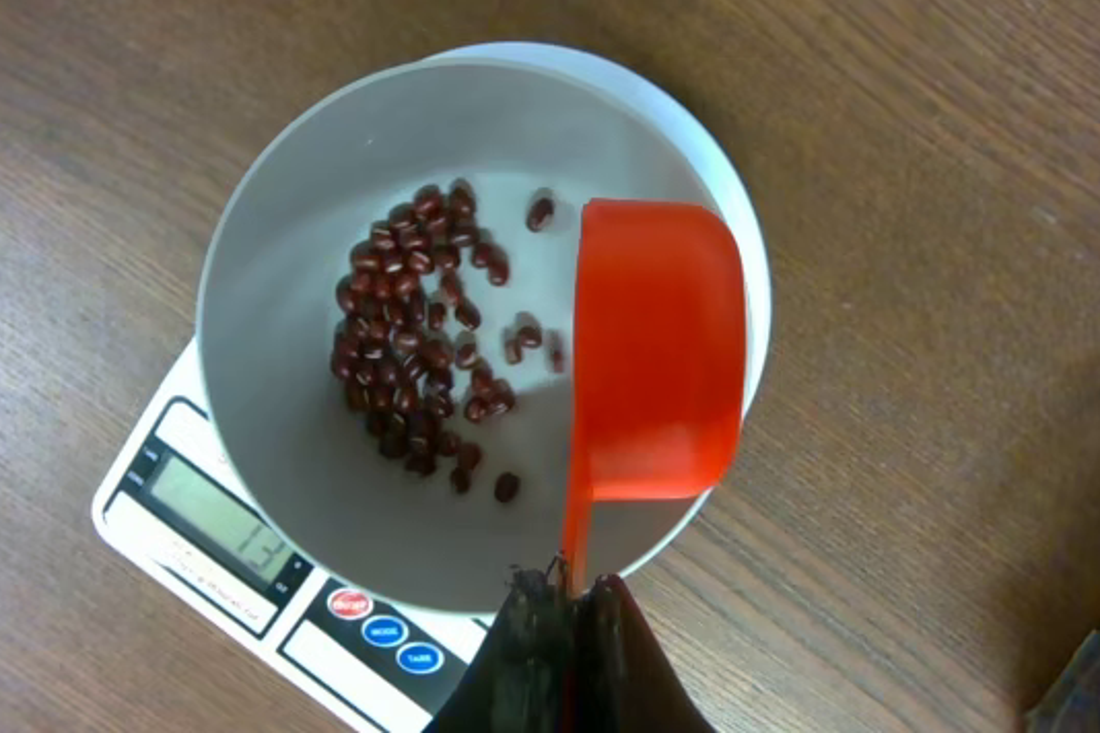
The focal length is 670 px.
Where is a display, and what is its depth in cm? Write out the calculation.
Position in the image: (182, 489)
Endpoints: (156, 471), (281, 566)
Apparent span = √((281 − 156)² + (566 − 471)²) = 157 px
Real span ≈ 5.1 cm
Depth = focal length × real span / apparent span = 670 × 5.1 / 157 = 21.8 cm
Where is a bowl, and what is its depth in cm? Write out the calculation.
Position in the image: (497, 124)
Endpoints: (308, 554), (537, 68)
Apparent span = √((537 − 308)² + (554 − 68)²) = 537 px
Real span ≈ 11.7 cm
Depth = focal length × real span / apparent span = 670 × 11.7 / 537 = 14.6 cm
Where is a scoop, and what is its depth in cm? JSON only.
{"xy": [658, 301], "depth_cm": 9.7}
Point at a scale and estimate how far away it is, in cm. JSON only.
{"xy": [373, 653], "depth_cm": 21.9}
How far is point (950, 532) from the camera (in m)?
0.228
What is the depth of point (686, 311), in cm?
9.7
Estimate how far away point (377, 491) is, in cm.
17.4
